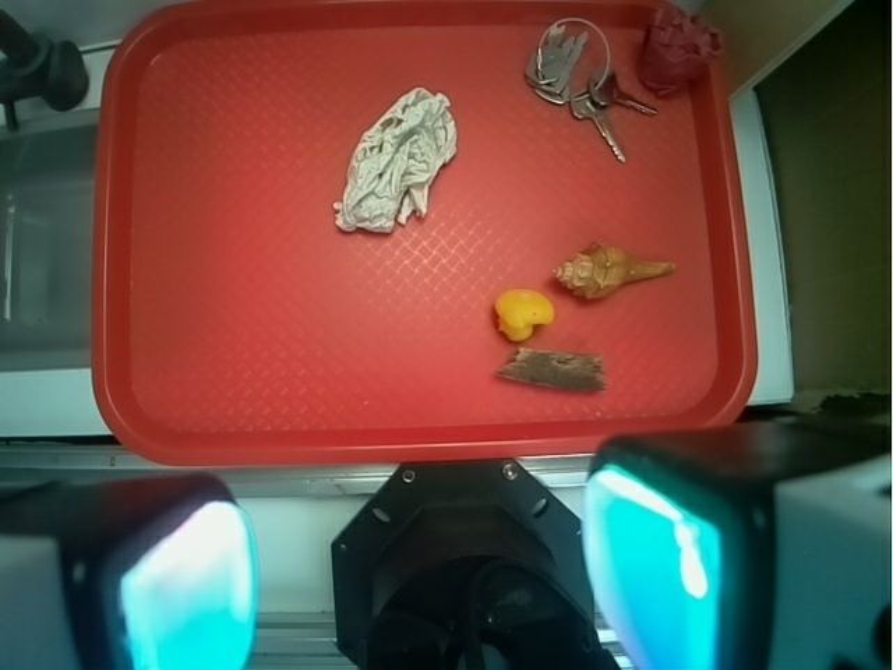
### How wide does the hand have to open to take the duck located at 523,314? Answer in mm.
34 mm

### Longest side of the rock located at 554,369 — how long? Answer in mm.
62 mm

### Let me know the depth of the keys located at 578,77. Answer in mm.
300 mm

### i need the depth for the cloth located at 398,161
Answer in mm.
266 mm

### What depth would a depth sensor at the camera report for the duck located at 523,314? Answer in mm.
264 mm

